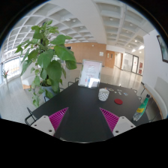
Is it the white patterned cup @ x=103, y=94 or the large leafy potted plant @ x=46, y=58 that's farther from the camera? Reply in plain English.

The white patterned cup, I'd say.

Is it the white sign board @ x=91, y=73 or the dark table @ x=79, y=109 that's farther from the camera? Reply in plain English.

The white sign board, I'd say.

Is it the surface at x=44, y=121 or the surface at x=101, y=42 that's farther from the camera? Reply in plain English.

The surface at x=101, y=42, I'd say.

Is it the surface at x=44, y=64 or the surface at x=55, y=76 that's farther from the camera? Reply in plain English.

The surface at x=55, y=76, I'd say.

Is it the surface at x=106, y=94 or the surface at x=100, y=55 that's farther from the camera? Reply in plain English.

The surface at x=100, y=55, I'd say.

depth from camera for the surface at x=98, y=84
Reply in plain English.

750mm or so.

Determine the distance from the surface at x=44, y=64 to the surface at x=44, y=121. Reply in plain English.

approx 446mm

